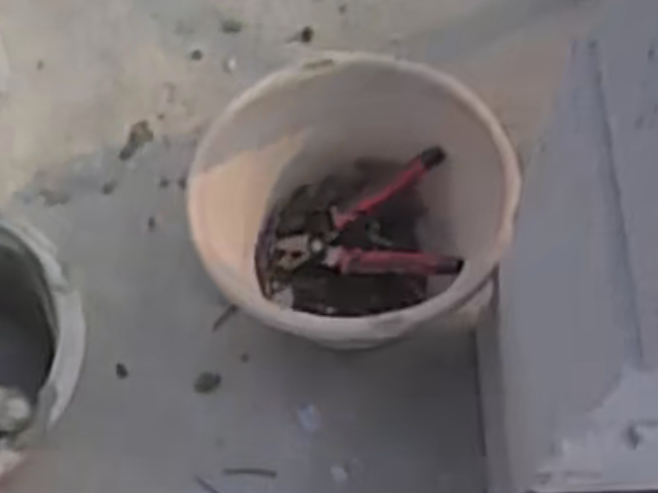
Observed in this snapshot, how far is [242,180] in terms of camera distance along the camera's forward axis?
45.27 inches

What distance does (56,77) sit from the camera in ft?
4.477

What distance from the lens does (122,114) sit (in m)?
1.353

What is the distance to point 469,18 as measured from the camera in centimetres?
141.4

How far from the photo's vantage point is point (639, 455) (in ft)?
2.580

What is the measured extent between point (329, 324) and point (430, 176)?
0.938 feet

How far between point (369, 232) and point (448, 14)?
289 mm

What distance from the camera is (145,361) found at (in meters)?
1.253

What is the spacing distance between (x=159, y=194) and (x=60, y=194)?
0.110 meters

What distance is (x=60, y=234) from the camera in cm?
129.5

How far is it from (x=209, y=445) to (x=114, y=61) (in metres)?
0.461

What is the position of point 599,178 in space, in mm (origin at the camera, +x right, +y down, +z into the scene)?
(143, -36, 648)

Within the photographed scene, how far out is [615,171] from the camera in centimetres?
62.3

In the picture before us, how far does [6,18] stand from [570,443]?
3.000 feet

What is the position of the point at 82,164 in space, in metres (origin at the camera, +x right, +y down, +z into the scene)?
(-0.276, -0.091, 1.331)

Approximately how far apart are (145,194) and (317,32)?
0.281 m

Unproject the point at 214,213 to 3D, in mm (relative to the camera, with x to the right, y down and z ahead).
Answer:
(-106, -31, 1113)

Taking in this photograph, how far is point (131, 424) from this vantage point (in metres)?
1.229
